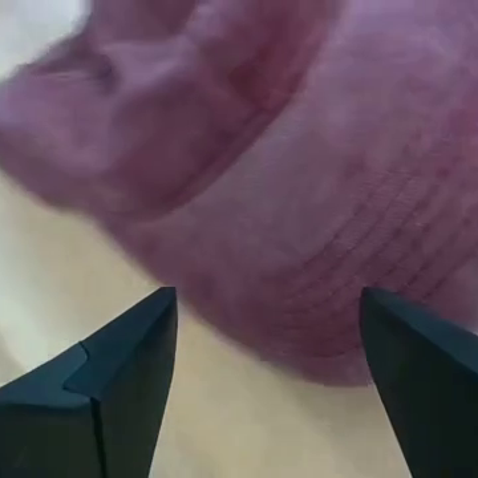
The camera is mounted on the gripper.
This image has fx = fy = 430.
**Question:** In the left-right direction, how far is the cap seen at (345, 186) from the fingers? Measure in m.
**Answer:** right by 0.024

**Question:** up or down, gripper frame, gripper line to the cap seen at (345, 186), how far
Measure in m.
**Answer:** up by 0.024

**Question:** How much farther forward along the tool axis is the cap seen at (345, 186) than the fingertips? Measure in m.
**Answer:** 0.038

